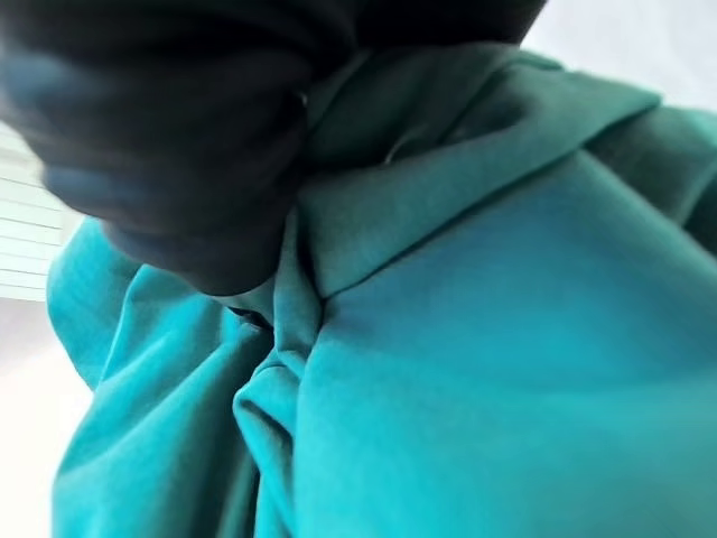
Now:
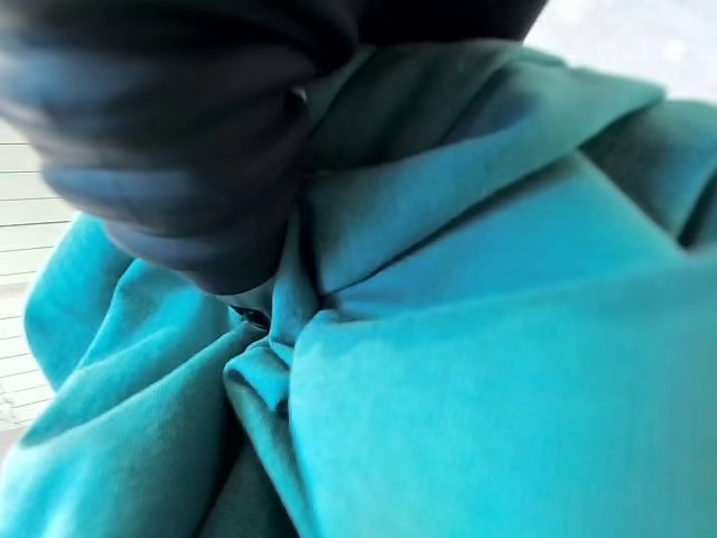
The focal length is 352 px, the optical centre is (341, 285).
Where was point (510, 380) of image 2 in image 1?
out of view
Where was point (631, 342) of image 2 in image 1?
out of view
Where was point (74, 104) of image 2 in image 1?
on the gripper
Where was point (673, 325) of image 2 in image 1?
out of view
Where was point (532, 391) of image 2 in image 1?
out of view
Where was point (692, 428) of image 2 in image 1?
out of view
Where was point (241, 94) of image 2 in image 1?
on the gripper
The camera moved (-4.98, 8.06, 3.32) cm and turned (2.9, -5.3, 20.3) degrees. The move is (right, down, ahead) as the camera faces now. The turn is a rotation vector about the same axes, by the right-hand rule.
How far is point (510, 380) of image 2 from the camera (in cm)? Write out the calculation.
Match in image 1: out of view, so can't triangulate
Depth by eye: about 6.1 cm
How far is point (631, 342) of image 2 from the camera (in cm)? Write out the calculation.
Match in image 1: out of view, so can't triangulate
Depth by eye: about 5.8 cm
